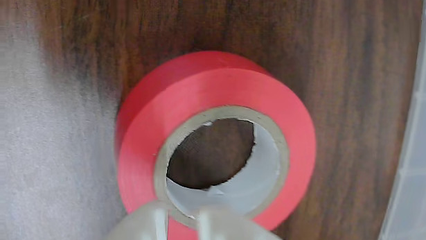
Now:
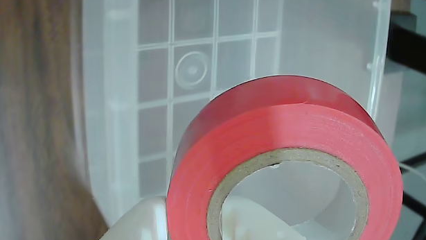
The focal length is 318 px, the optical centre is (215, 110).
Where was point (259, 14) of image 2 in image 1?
out of view
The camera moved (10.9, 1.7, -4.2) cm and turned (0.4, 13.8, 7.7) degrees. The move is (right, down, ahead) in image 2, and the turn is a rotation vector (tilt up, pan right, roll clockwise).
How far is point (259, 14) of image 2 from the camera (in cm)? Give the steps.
In image 1: out of view, so can't triangulate
Estimated depth ≈ 22.9 cm
